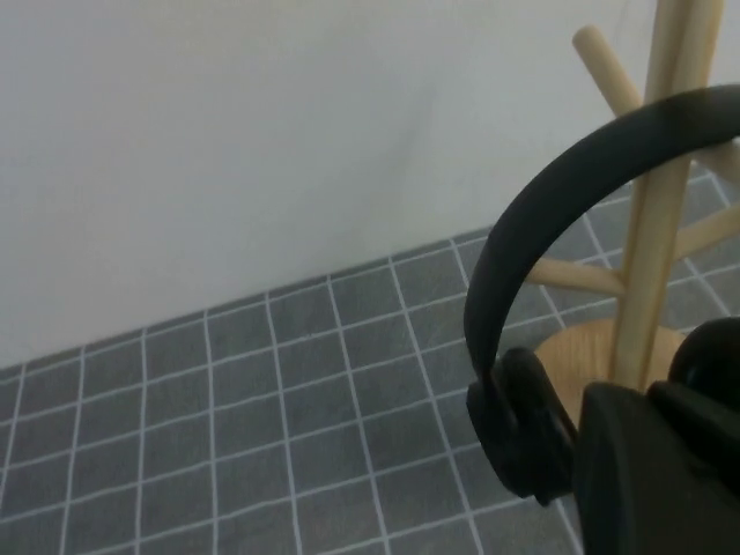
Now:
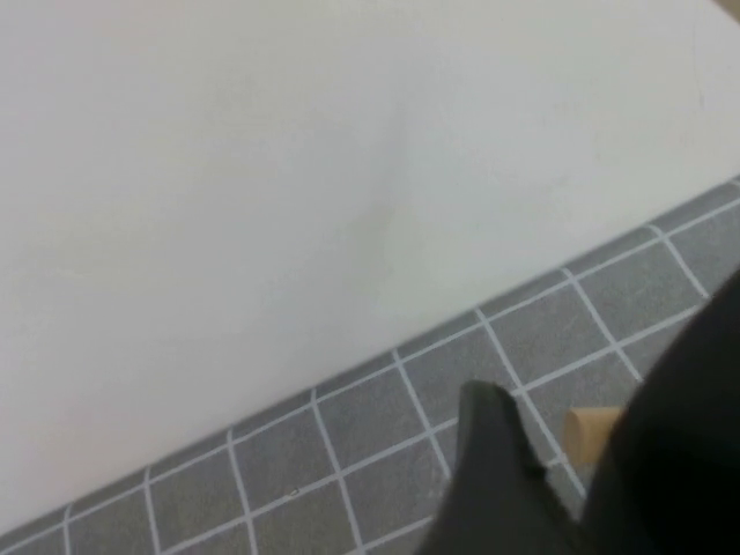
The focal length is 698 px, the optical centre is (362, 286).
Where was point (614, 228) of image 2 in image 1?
hidden
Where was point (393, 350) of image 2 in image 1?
[389, 257]
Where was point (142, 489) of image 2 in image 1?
[202, 322]
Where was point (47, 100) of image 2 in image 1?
[209, 48]
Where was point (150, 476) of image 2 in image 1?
[208, 315]
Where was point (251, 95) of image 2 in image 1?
[332, 65]
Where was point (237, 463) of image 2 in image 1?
[271, 313]
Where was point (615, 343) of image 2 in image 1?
hidden
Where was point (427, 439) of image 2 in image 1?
[402, 315]
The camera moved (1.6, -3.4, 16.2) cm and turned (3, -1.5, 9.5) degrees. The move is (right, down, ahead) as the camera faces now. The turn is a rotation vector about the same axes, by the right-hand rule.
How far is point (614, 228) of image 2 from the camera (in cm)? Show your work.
Same point in image 1: hidden, so can't triangulate
Depth ≈ 37.2 cm
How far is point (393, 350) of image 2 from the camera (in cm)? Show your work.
Same point in image 1: (389, 257)
Lens distortion: small
Without the rotation = (389, 257) rotated by (-3, 1.5, -9.5) degrees = (405, 288)
Disparity in y = 288 − 350 = -62 px
Pixels from centre = 288 − 286 = 2 px
Depth = (focal length × move down − pixels from centre × move ahead) / disparity = (698 × (-3.4) − 2 × 16.2) / (-62) = (-2373.2 − 32.4) / (-62) = -2405.6 / (-62) = 38.8 cm
